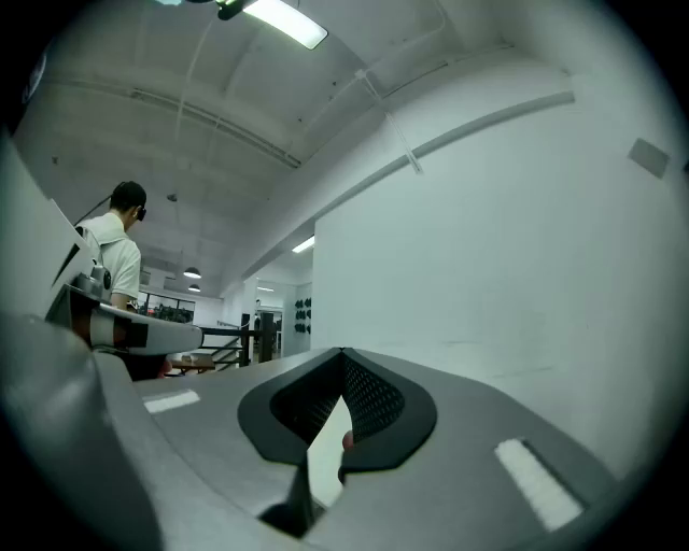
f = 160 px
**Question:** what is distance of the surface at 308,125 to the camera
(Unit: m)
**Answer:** Maybe 1.615 m.

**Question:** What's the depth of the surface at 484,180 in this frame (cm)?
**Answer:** Roughly 57.8 cm.

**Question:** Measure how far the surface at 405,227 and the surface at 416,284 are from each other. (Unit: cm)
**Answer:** Close to 32.3 cm.

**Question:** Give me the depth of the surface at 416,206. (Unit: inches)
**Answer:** Roughly 32.6 in from the viewpoint.

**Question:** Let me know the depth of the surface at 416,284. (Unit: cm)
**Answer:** About 74.5 cm from the camera.

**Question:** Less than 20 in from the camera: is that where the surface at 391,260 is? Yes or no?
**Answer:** No.

